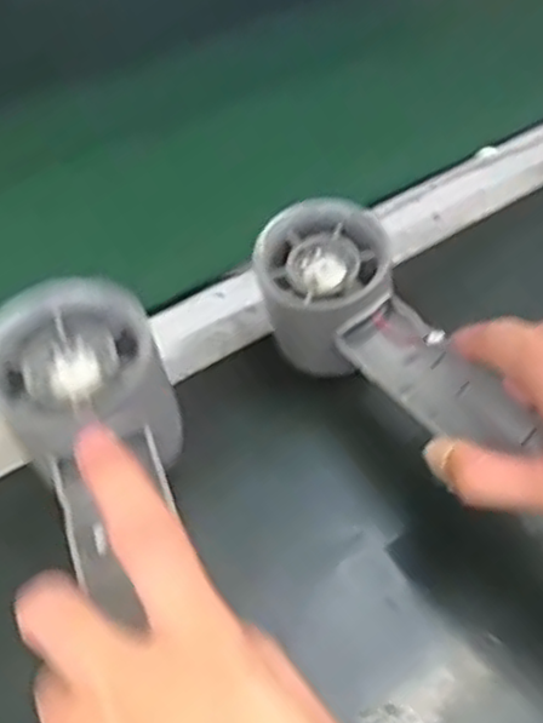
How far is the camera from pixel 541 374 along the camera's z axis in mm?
272

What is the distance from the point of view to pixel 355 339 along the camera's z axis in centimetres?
34.8

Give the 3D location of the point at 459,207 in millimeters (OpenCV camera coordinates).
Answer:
(107, -86, 458)

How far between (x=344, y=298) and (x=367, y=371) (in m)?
0.03

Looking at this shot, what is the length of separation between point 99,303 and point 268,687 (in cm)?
15.1

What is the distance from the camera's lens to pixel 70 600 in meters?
0.24

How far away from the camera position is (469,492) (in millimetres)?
294

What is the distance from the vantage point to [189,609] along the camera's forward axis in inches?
8.77

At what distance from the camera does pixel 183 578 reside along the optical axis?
22.8 centimetres

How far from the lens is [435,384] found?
341 mm

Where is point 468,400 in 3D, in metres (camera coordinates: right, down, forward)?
(0.083, 0.017, 0.337)

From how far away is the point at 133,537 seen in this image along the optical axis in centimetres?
23.6

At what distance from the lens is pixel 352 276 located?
0.35 metres

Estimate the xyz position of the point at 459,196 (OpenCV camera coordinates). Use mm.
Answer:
(108, -92, 463)
